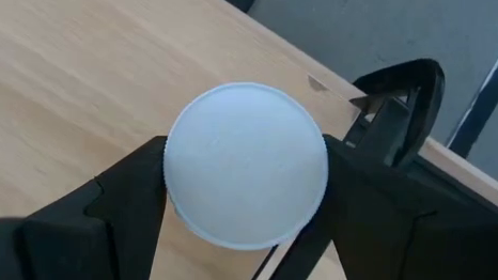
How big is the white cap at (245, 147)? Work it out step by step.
Real size ≈ 4.3 cm
Edges: (245, 82), (245, 249)
Size in pixels = 249 - 82 = 167 px
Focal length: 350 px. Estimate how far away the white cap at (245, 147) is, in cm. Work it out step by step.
Depth = focal length × real size / size in pixels = 350 × 4.3 / 167 = 9.0 cm
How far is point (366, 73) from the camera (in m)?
1.19
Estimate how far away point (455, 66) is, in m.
1.20
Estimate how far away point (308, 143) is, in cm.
9.0
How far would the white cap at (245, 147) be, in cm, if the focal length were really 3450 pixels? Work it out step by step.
Depth = focal length × real size / size in pixels = 3450 × 4.3 / 167 = 88.8 cm
